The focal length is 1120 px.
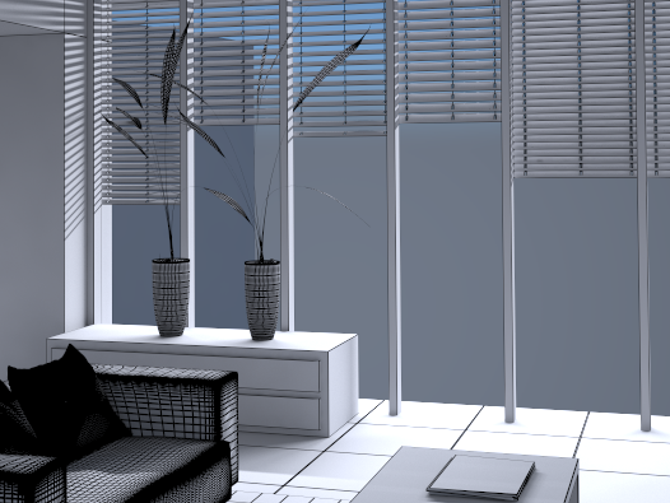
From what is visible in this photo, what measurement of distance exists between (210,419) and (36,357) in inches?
96.7

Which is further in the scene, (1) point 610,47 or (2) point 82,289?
(2) point 82,289

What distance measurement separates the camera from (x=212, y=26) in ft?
22.2

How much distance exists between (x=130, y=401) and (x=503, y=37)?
2860 millimetres

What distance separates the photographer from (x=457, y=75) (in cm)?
637

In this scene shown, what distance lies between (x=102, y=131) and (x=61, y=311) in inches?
45.0

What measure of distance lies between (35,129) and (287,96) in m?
1.55

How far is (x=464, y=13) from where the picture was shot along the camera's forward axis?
6.32 meters

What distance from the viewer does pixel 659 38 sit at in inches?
238

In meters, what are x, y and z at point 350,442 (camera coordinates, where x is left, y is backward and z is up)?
(-0.08, -5.92, -0.97)

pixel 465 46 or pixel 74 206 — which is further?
pixel 74 206

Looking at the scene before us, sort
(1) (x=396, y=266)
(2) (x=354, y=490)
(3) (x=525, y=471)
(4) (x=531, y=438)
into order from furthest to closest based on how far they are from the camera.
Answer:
(1) (x=396, y=266) > (4) (x=531, y=438) > (2) (x=354, y=490) > (3) (x=525, y=471)

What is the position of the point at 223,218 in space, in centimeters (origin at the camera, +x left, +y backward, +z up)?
(187, -1887, 57)

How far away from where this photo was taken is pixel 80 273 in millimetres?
6944

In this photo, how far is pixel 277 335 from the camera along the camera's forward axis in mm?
6506

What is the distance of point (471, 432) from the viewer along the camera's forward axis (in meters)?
6.11

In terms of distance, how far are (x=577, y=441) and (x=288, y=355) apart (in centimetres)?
156

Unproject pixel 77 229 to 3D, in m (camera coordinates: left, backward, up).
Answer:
(1.57, -6.88, 0.14)

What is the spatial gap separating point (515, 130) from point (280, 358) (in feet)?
5.96

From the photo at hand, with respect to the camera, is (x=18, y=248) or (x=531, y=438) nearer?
(x=531, y=438)

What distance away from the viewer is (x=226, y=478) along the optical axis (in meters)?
4.67

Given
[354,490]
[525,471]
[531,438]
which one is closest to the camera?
[525,471]

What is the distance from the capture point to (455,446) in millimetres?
5829
